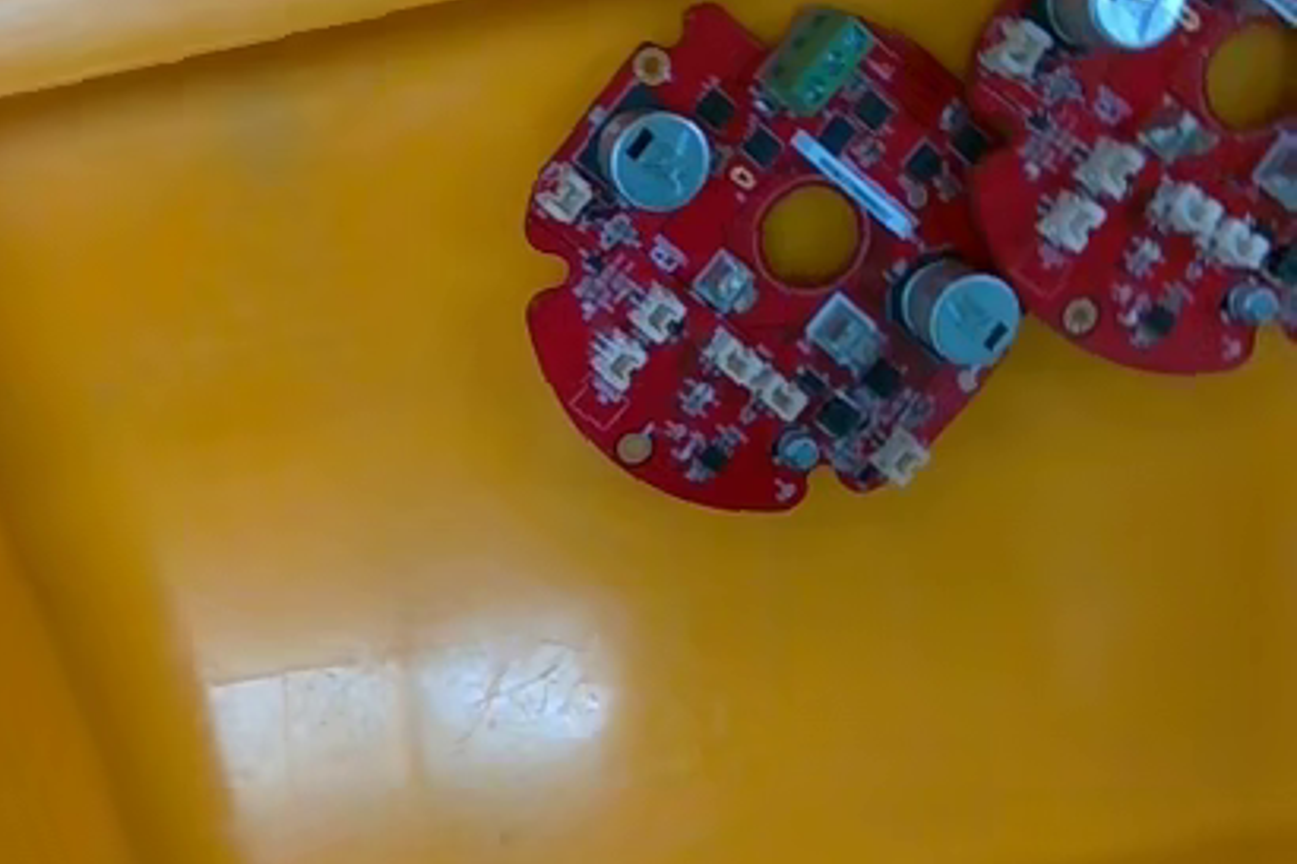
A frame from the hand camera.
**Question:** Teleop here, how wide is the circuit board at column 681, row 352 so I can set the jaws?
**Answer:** From the image, the width of the circuit board at column 681, row 352 is estimated at 7.8 centimeters.

